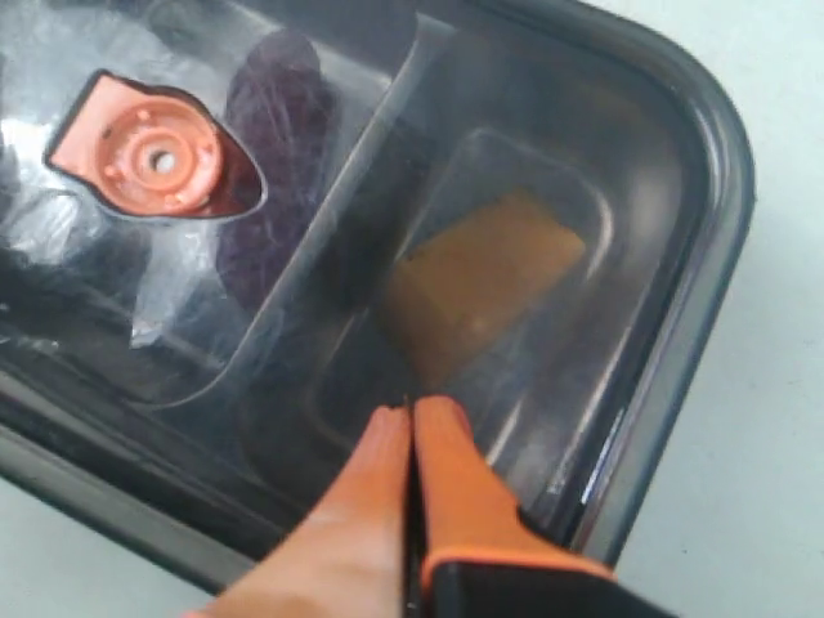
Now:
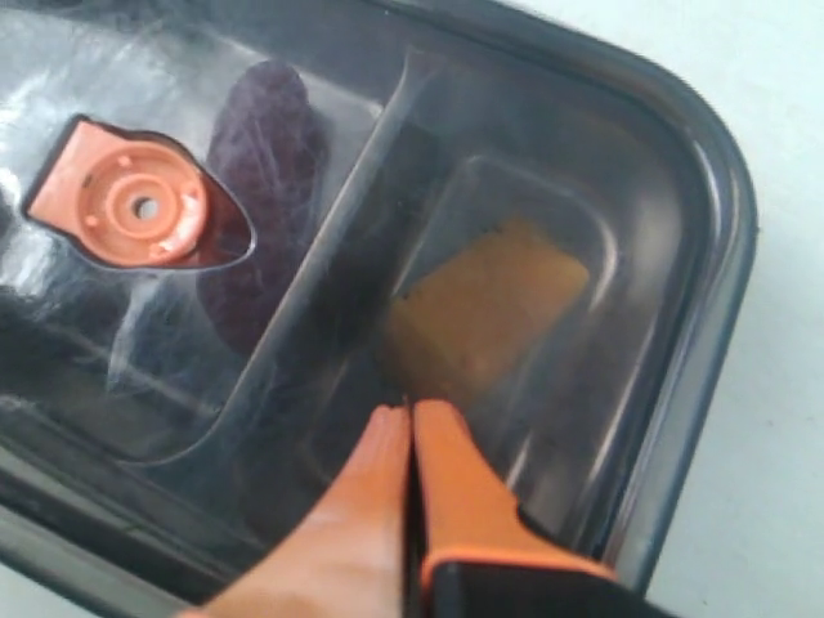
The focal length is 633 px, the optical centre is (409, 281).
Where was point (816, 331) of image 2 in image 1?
[803, 300]
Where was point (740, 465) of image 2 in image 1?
[724, 423]
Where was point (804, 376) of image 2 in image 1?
[789, 342]
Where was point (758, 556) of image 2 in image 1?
[738, 509]
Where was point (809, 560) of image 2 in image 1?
[786, 515]
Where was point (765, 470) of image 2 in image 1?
[747, 429]
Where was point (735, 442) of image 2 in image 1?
[720, 401]
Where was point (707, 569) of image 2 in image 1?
[688, 520]
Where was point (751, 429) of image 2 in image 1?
[736, 390]
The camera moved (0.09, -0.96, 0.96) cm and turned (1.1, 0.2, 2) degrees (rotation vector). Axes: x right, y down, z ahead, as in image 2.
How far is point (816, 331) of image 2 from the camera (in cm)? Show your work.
Same point in image 1: (803, 300)
Lens distortion: small
With the camera's turn undone = (803, 300) rotated by (-1.1, -0.2, -2) degrees = (801, 298)
Disparity in y = 298 - 331 = -33 px
Pixels from centre = 298 - 281 = 17 px
Depth = (focal length × move down - pixels from centre × move ahead) / disparity = (633 × (-0.96) - 17 × 0.96) / (-33) = (-607.68 - 16.32) / (-33) = -624 / (-33) = 18.9 cm
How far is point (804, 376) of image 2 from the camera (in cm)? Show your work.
Same point in image 1: (789, 342)
Lens distortion: small
With the camera's turn undone = (789, 342) rotated by (-1.1, -0.2, -2) degrees = (789, 341)
Disparity in y = 341 - 376 = -35 px
Pixels from centre = 341 - 281 = 60 px
Depth = (focal length × move down - pixels from centre × move ahead) / disparity = (633 × (-0.96) - 60 × 0.96) / (-35) = (-607.68 - 57.6) / (-35) = -665.28 / (-35) = 19.0 cm
